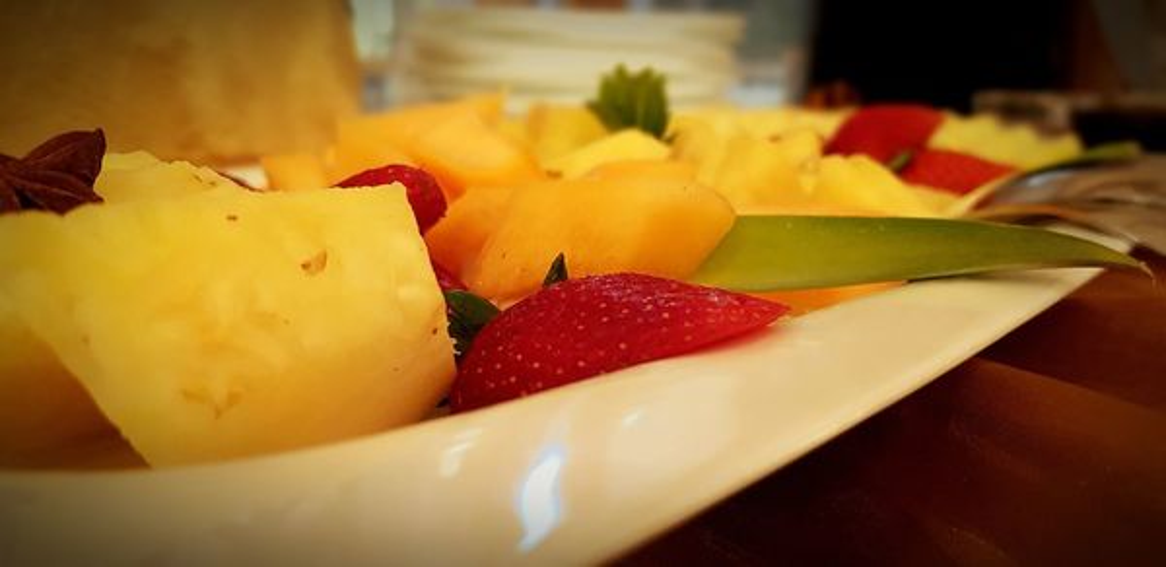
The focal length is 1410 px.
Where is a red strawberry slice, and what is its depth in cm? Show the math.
Position in the image: (599, 333)
Edges: (459, 371), (782, 305)
Span in the image = sqrt((782 - 459)^2 + (371 - 305)^2) = 330 px
True span: about 4.1 cm
Distance from the camera = focal length * true span / span in the image = 1410 * 4.1 / 330 = 17.5 cm
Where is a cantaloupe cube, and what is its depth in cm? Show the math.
Position in the image: (599, 232)
Edges: (480, 253), (731, 212)
Span in the image = sqrt((731 - 480)^2 + (253 - 212)^2) = 254 px
True span: about 3.7 cm
Distance from the camera = focal length * true span / span in the image = 1410 * 3.7 / 254 = 20.5 cm
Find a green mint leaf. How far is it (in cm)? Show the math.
Position in the image: (632, 101)
Edges: (599, 92), (667, 111)
Span in the image = sqrt((667 - 599)^2 + (111 - 92)^2) = 71 px
True span: about 1.9 cm
Distance from the camera = focal length * true span / span in the image = 1410 * 1.9 / 71 = 37.7 cm
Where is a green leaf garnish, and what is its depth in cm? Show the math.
Position in the image: (885, 251)
Edges: (706, 259), (1133, 259)
Span in the image = 1133 - 706 = 427 px
True span: about 6.3 cm
Distance from the camera = focal length * true span / span in the image = 1410 * 6.3 / 427 = 20.8 cm
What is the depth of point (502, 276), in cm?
20.8
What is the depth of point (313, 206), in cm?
16.7
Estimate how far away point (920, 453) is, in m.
0.18
